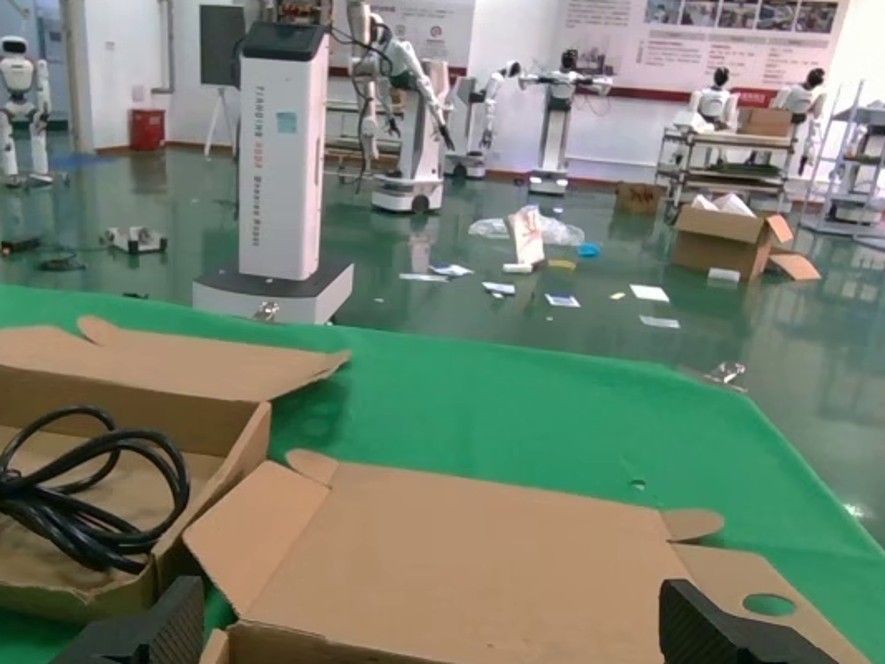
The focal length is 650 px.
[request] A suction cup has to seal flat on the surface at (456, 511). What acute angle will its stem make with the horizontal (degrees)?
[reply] About 81 degrees.
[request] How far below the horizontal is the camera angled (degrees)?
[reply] About 21 degrees.
